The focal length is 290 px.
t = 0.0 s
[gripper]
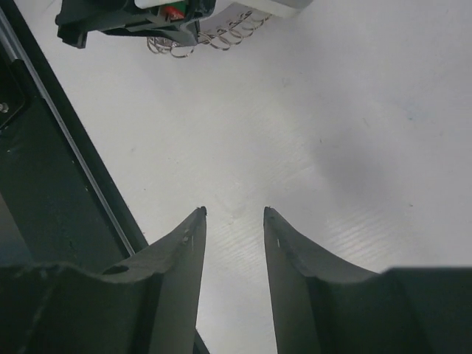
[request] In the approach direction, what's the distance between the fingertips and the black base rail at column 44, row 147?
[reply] Ignoring sideways offset, the black base rail at column 44, row 147 is ahead of the fingertips along the tool axis by 187 mm.
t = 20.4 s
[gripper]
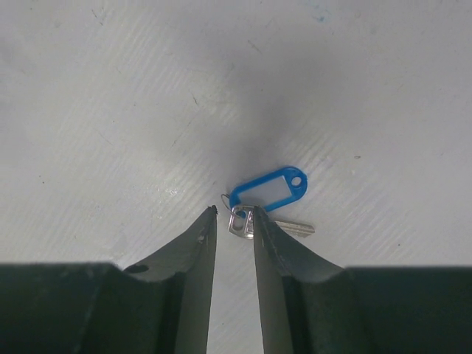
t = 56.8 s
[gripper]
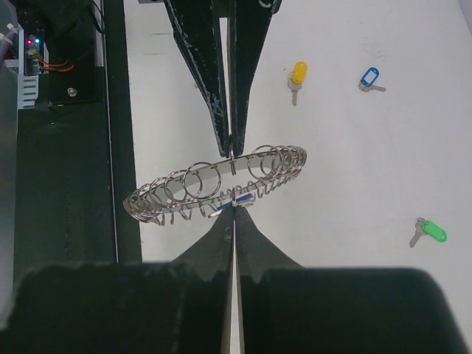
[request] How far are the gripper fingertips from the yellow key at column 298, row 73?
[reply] Distance from the claw tips to the yellow key at column 298, row 73 is estimated at 430 mm.
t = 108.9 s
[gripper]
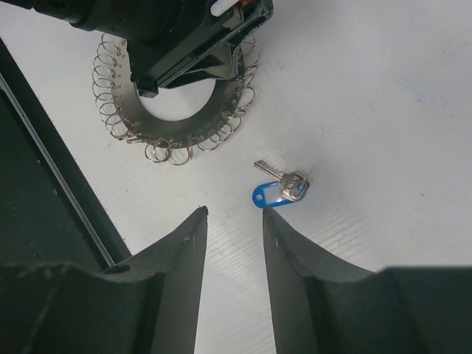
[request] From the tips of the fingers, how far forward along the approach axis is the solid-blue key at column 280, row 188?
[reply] The approach depth from the fingertips to the solid-blue key at column 280, row 188 is about 78 mm.
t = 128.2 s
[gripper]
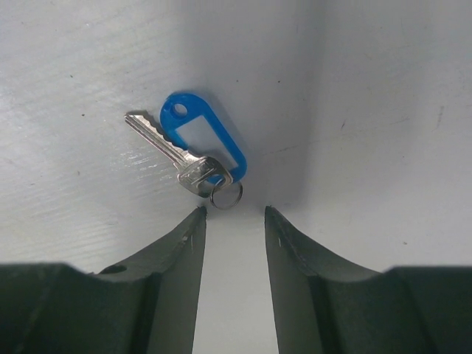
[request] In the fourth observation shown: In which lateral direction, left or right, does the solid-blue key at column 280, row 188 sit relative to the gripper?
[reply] Compared with the jaws, the solid-blue key at column 280, row 188 is off to the right.
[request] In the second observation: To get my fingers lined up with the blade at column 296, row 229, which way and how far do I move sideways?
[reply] Measured left/right from the fingertips, the blade at column 296, row 229 sits 38 mm right.
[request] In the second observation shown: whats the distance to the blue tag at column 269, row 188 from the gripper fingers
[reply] From the fingertips, the distance to the blue tag at column 269, row 188 comes to 34 mm.
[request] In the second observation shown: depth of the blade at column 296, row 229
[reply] From where the picture was taken, the blade at column 296, row 229 is about 177 mm away.
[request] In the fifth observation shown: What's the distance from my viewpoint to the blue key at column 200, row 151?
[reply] Along the camera's viewing axis, the blue key at column 200, row 151 is 129 mm out.
